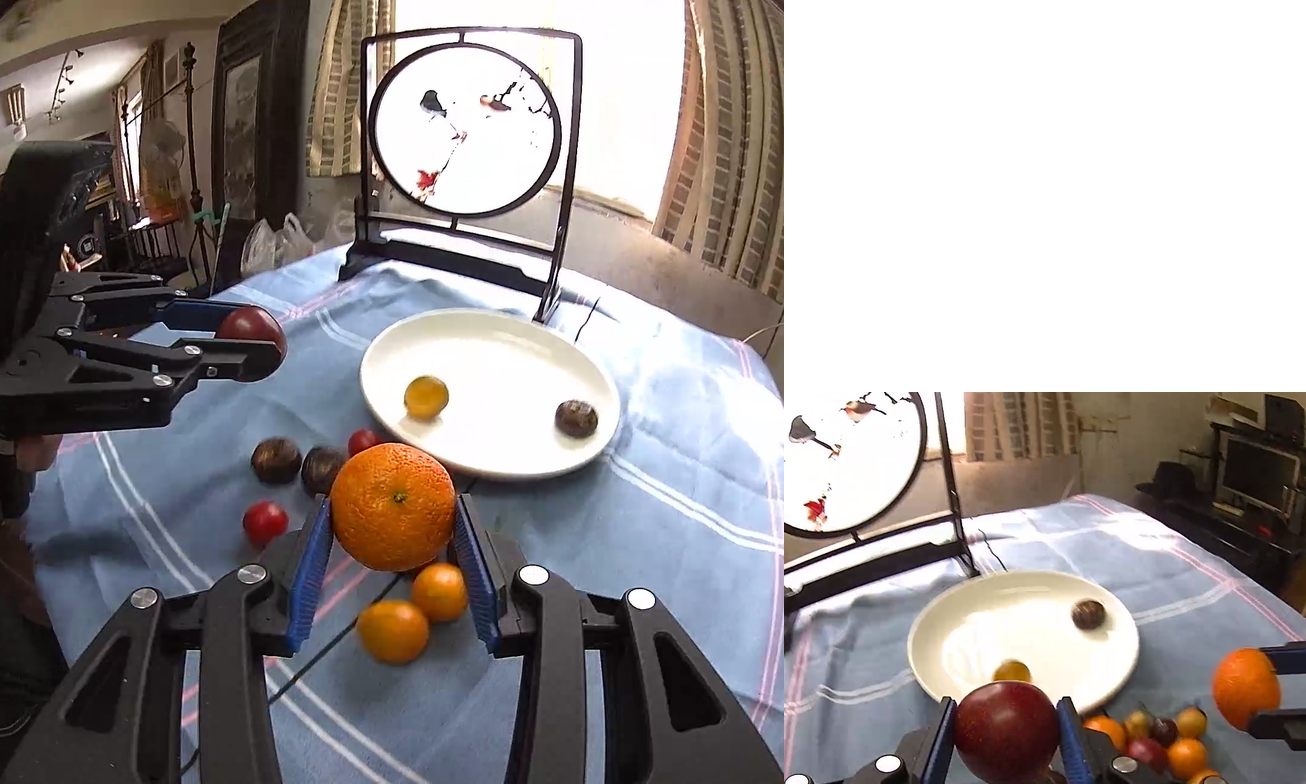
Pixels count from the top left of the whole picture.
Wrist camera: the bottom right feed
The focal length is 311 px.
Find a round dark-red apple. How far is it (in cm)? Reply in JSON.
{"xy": [1006, 733], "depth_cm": 10.0}
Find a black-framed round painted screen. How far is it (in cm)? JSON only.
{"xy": [833, 444], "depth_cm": 34.7}
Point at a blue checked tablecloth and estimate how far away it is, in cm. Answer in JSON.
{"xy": [848, 651], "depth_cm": 38.6}
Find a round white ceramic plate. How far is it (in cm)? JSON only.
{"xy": [960, 616], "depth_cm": 40.4}
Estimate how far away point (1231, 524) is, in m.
0.850
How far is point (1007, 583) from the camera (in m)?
0.437
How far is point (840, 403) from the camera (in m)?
0.316
